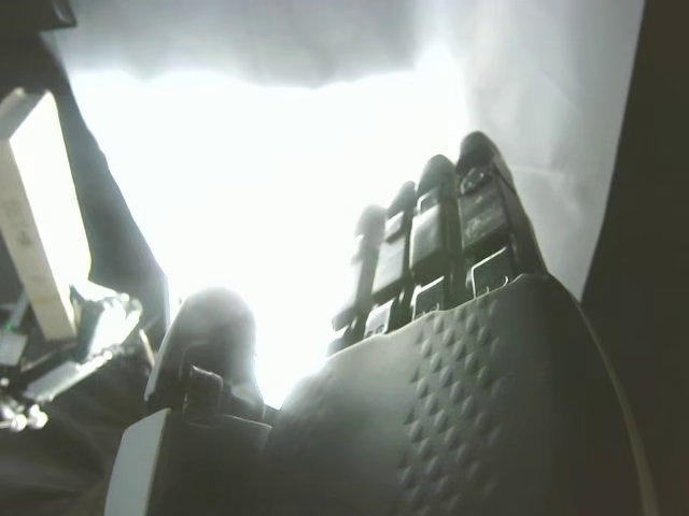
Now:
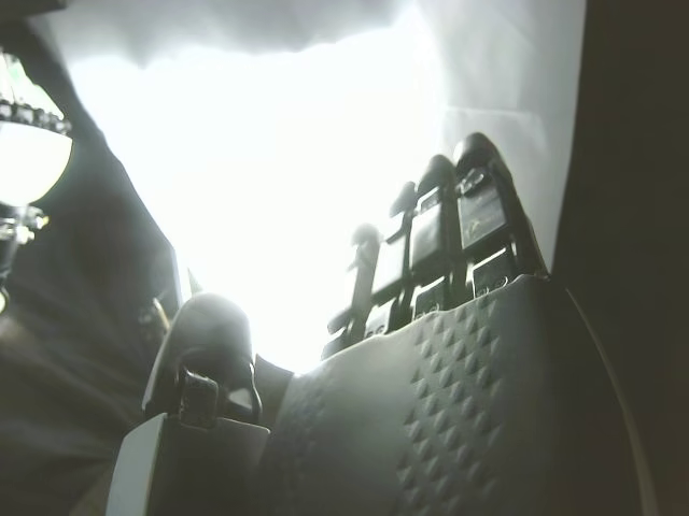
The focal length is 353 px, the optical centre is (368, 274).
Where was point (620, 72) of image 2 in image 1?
[669, 138]
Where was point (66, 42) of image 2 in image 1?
[70, 58]
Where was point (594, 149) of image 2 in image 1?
[633, 216]
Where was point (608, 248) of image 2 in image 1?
[640, 319]
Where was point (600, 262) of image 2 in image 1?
[629, 333]
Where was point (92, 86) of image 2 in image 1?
[94, 106]
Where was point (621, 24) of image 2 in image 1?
[675, 88]
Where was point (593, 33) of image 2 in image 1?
[643, 96]
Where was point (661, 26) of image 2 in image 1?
out of view
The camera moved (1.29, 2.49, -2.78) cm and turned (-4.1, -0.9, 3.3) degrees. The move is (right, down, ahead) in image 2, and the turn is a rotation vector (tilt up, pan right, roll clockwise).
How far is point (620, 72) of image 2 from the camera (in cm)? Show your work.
Same point in image 1: (669, 138)
Lens distortion: small
Corrected for the turn = (669, 138) rotated by (4.1, 0.9, -3.3) degrees = (679, 88)
Shift in x = 679 - 620 = 59 px
Pixels from centre = 679 - 368 = 311 px
Depth = (focal length * move right - pixels from centre * move ahead) / shift = (353 * 1.29 - 311 * (-2.78)) / 59 = (455.37 - (-864.58)) / 59 = 1319.95 / 59 = 22.4 cm
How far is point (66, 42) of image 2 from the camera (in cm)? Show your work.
Same point in image 1: (70, 58)
Lens distortion: too large to triangulate
Depth: about 43.5 cm
